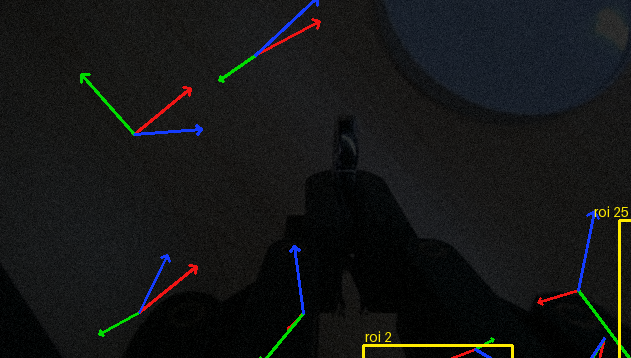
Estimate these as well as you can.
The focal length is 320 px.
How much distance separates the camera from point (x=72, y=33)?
201 millimeters
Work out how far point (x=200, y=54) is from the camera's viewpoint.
203 millimeters
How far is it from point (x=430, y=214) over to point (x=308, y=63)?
120 millimeters
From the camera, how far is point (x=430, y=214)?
193 millimeters
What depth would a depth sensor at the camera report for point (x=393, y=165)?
196 millimeters
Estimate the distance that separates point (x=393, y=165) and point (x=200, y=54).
139 millimeters
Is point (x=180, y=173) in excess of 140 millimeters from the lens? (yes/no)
yes
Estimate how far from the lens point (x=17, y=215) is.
180 millimeters
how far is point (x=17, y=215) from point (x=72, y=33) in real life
114 millimeters
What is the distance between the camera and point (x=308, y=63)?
205 millimeters
